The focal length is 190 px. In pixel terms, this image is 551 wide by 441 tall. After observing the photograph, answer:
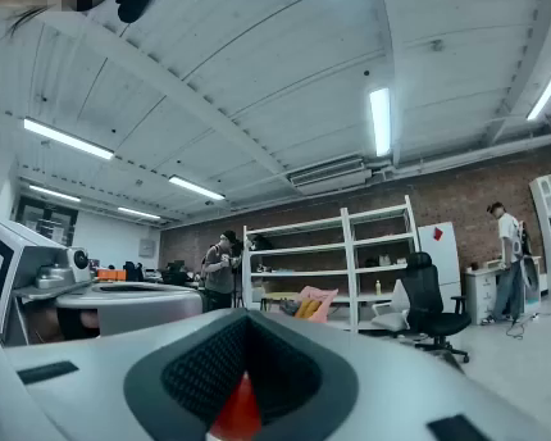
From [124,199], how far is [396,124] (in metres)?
5.30

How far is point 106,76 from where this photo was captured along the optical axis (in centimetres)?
106.3

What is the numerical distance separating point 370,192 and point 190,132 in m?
2.96

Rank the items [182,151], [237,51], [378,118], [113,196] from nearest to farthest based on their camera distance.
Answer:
1. [237,51]
2. [378,118]
3. [182,151]
4. [113,196]

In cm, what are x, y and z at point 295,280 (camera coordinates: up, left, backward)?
(-107.8, -36.7, -345.4)

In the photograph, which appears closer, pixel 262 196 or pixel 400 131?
pixel 400 131

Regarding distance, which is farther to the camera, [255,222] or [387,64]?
[255,222]

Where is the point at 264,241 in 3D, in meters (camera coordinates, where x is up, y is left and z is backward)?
(-0.385, 0.194, -3.492)

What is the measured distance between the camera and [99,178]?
2722 mm

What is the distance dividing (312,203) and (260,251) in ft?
4.39

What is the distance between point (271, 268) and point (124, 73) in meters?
3.48

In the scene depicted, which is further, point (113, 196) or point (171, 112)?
point (113, 196)

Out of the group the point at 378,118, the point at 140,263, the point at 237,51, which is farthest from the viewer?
the point at 140,263

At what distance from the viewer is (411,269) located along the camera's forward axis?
1860mm

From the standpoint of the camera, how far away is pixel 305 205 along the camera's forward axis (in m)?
3.74

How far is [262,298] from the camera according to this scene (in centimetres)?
283.2

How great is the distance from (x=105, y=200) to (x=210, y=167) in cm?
283.7

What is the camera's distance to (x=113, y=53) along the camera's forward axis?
2.635 ft

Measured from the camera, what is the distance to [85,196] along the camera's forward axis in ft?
10.45

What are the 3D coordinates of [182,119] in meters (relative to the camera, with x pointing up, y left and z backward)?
(1.114, 1.013, -1.819)

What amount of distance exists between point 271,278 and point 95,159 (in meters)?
3.68

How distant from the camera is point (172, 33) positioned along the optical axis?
91.8 cm

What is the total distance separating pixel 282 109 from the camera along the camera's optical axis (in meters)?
1.88
